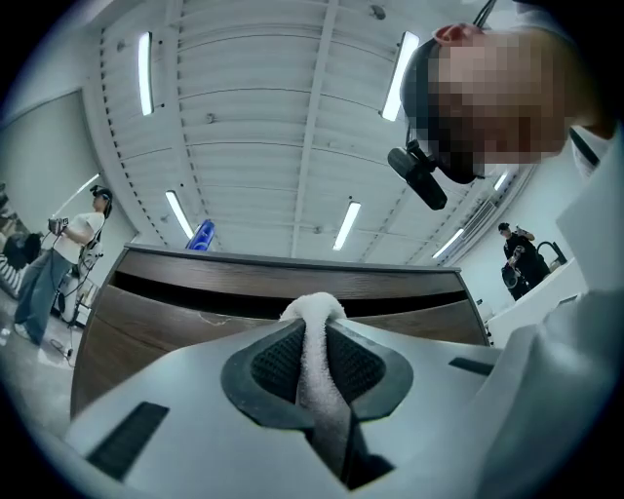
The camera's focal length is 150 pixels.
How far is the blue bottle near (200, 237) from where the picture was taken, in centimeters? 35.4 cm
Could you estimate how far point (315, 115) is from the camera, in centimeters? 147.6 cm
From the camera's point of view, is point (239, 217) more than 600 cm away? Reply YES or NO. NO
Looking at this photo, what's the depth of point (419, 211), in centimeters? 286.9 cm
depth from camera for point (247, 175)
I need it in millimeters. 2165 mm
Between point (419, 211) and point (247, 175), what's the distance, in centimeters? 358.2 cm
